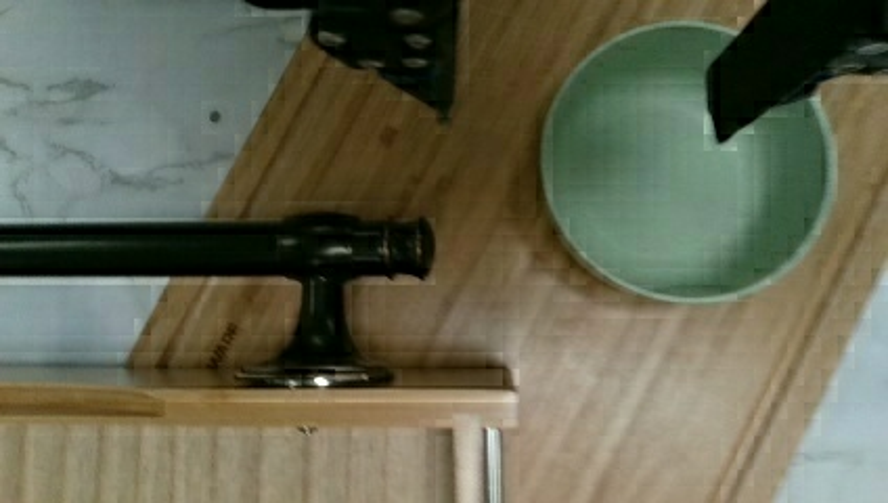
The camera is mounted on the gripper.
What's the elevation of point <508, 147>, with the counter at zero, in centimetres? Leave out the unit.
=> 2
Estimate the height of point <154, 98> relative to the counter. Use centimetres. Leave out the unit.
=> 0
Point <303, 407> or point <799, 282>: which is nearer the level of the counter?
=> point <799, 282>
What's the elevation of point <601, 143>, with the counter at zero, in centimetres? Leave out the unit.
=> 2
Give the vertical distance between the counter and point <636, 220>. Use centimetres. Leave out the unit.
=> 2
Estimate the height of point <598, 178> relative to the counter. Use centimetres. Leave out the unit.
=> 2
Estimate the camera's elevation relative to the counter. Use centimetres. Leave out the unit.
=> 33
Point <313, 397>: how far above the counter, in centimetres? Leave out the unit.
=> 12
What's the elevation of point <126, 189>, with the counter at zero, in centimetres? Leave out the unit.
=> 0
